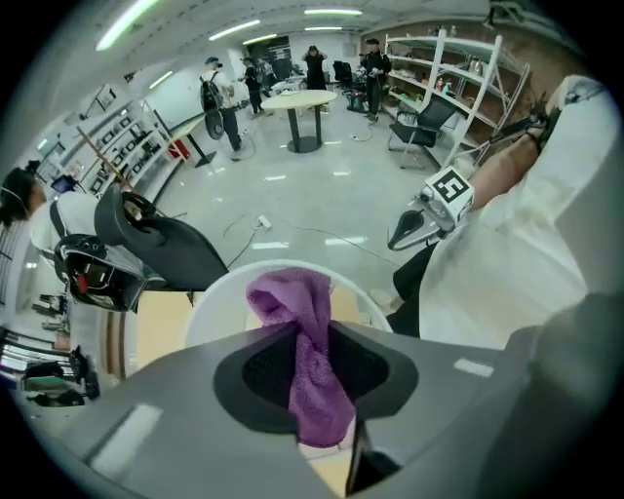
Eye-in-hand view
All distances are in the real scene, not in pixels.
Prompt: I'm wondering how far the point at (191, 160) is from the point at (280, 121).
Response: ~7.2 feet

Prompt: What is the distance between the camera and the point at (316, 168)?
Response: I'd say 5.9 feet.

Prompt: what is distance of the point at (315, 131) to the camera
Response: 7.5 feet.

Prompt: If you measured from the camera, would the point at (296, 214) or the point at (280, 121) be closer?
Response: the point at (296, 214)

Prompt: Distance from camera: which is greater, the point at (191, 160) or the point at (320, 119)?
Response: It's the point at (191, 160).

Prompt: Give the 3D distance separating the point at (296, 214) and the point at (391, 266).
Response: Looks like 3.4 feet.

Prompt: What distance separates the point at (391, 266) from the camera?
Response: Close to 3.8 feet.

